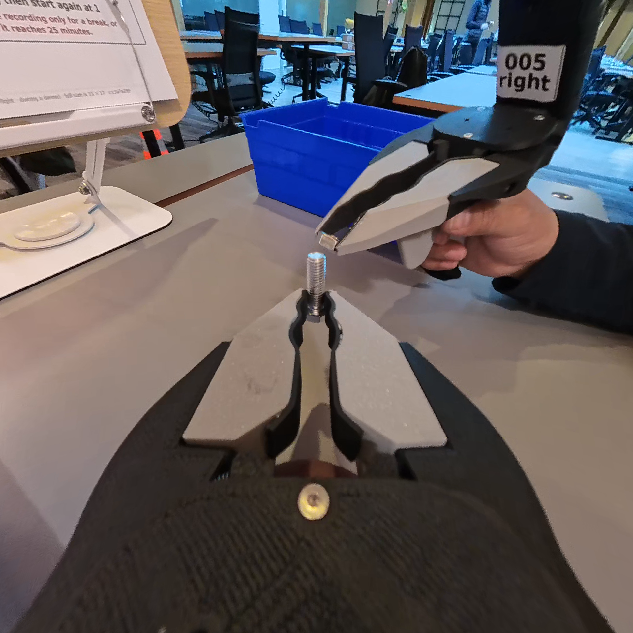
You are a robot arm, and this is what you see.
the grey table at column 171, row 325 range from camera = 23cm.
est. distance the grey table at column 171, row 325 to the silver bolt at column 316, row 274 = 16cm.
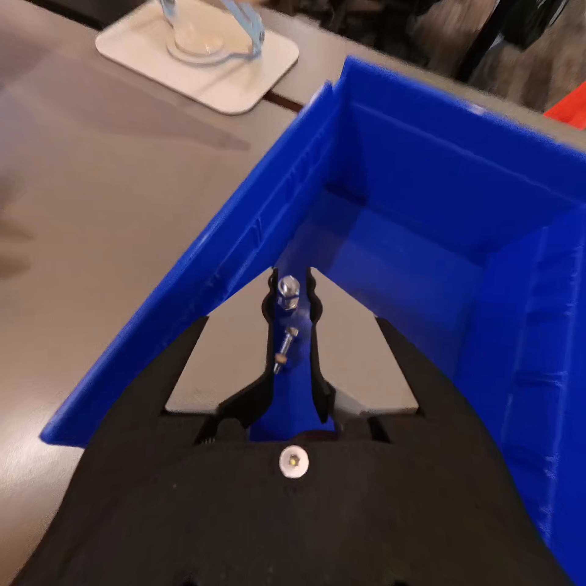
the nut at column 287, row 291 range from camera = 17cm.
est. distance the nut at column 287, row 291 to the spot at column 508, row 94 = 238cm.
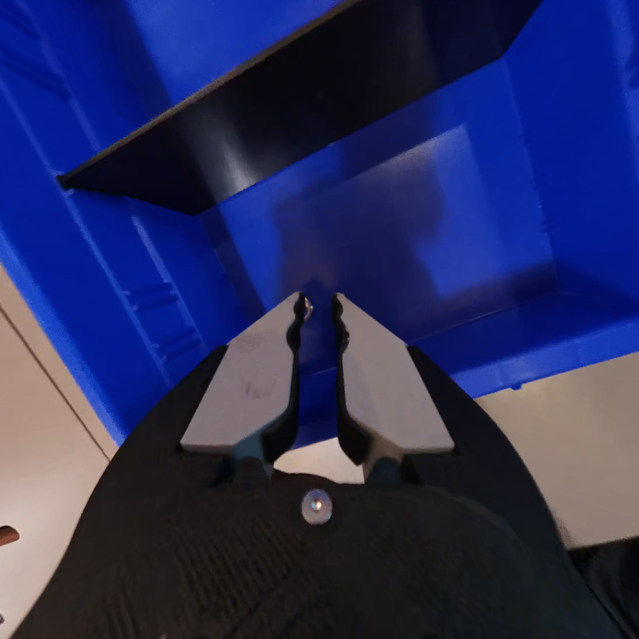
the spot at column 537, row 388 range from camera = 17cm.
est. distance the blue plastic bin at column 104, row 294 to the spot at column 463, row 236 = 18cm.
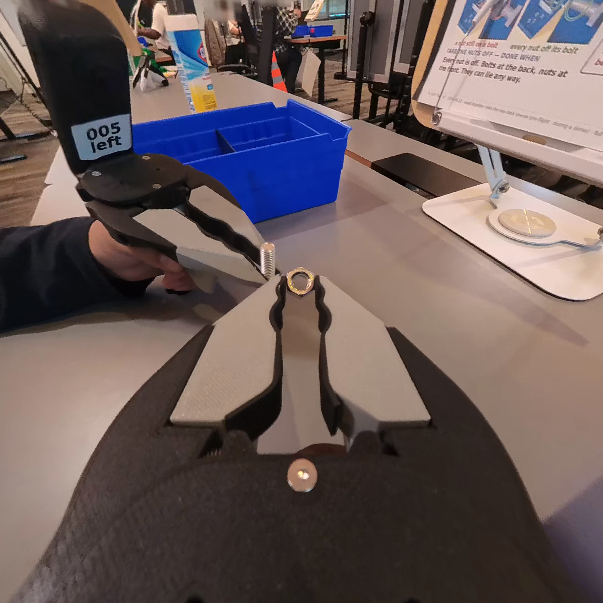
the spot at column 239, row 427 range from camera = 6cm.
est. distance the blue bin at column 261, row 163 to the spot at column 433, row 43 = 23cm.
